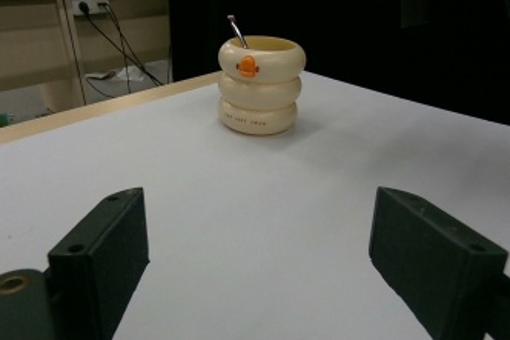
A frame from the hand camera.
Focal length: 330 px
Q: In this image, is the cup narrower than 1.7 inches?
A: No.
Q: What's the depth to the cup?
A: Approx. 14.5 inches.
